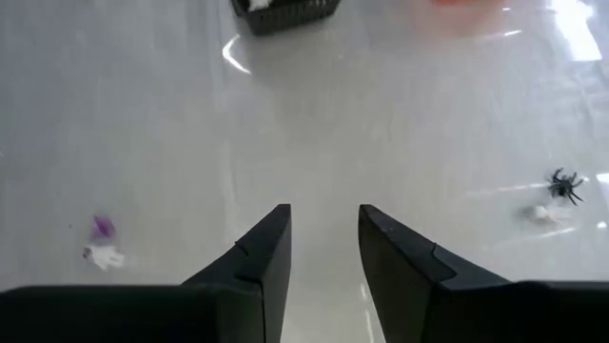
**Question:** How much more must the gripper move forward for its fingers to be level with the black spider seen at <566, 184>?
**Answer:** ~17.0 centimeters

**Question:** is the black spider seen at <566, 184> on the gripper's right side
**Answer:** yes

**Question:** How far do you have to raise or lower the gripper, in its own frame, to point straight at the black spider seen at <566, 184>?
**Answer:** down 5.7 centimeters

